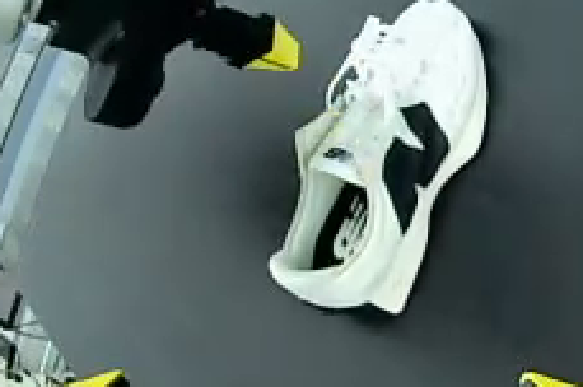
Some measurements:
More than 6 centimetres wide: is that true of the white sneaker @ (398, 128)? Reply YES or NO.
YES

